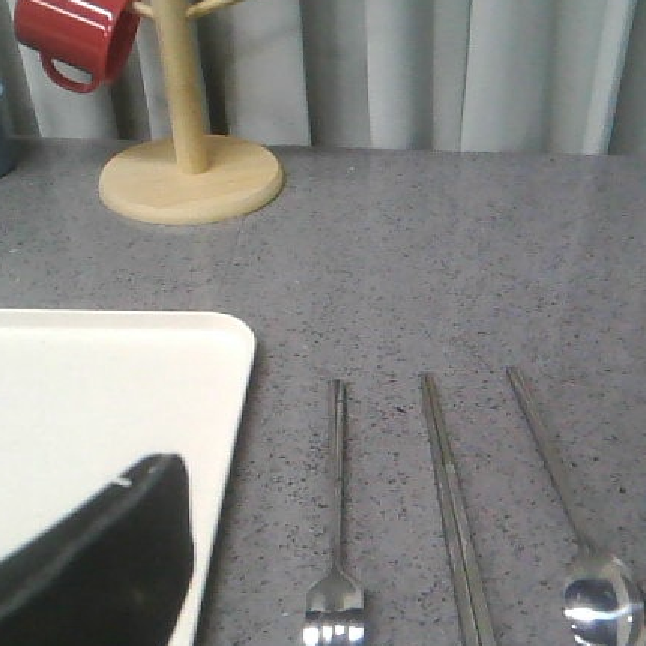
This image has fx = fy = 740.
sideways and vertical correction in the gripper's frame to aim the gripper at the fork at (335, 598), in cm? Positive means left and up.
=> (+3.6, -15.5)
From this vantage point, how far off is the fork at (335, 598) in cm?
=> 31.0
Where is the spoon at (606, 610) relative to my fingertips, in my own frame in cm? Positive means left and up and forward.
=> (-7.9, -16.9, +15.8)
